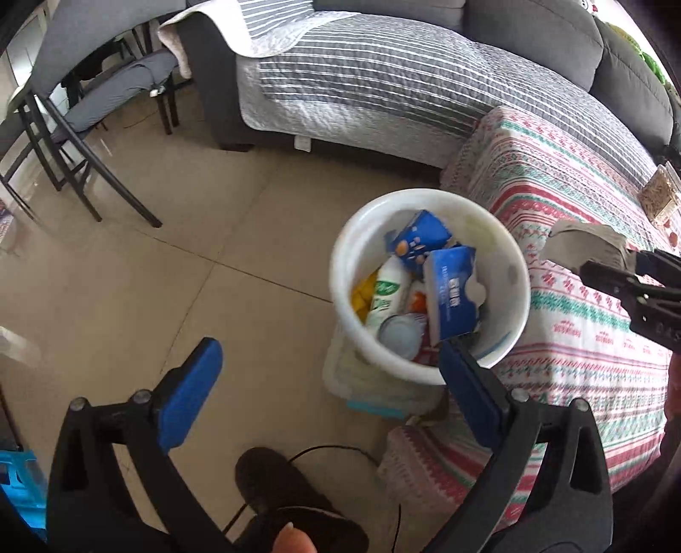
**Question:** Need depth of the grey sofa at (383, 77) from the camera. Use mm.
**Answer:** The camera sees the grey sofa at (383, 77) at a depth of 406 mm.

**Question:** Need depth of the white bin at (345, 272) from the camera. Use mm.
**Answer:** The camera sees the white bin at (345, 272) at a depth of 217 mm.

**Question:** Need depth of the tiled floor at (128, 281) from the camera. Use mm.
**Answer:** The camera sees the tiled floor at (128, 281) at a depth of 564 mm.

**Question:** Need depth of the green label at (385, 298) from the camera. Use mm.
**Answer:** The camera sees the green label at (385, 298) at a depth of 272 mm.

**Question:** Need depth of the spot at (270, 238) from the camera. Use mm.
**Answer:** The camera sees the spot at (270, 238) at a depth of 603 mm.

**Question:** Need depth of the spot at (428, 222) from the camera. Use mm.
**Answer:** The camera sees the spot at (428, 222) at a depth of 245 mm.

